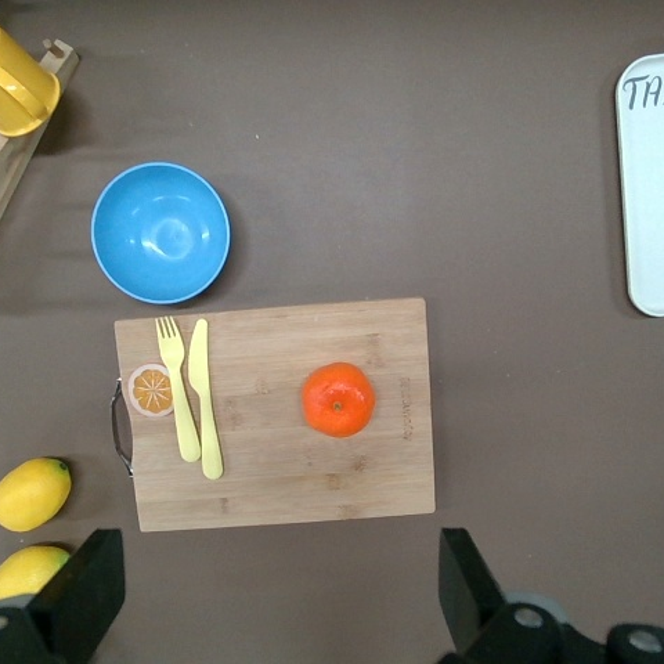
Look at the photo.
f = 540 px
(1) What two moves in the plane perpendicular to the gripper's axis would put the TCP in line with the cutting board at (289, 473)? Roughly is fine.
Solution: left 1 inch / down 5 inches
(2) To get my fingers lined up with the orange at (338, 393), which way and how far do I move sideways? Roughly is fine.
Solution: right 1 inch
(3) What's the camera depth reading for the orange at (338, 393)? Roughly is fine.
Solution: around 20 inches
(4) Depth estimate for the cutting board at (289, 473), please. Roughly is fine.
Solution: around 23 inches
